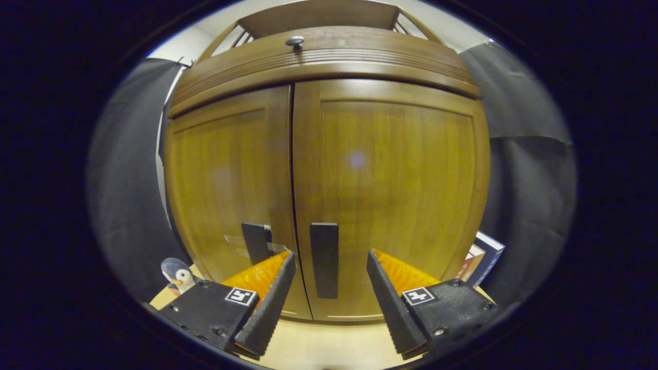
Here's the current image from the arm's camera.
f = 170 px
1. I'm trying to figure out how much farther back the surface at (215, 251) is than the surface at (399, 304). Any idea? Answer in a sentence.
Depth-wise, the surface at (215, 251) exceeds the surface at (399, 304) by 16.9 centimeters.
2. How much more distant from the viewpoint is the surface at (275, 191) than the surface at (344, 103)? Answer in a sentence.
Taking the surface at (344, 103) as the reference, the surface at (275, 191) is farther away by 2.8 centimeters.
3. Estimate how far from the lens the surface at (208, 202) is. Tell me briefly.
The depth of the surface at (208, 202) is 20.5 centimeters.
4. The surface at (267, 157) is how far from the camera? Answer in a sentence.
Seen from the camera, the surface at (267, 157) lies at a depth of 18.4 centimeters.
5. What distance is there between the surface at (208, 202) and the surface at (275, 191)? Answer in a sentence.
Taking depth into account, the surface at (208, 202) and the surface at (275, 191) are 12.4 centimeters apart.
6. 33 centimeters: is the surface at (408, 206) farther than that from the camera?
no
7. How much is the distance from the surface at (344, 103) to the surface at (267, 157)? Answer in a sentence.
Measured point to point, the surface at (344, 103) and the surface at (267, 157) are 11.5 centimeters apart.
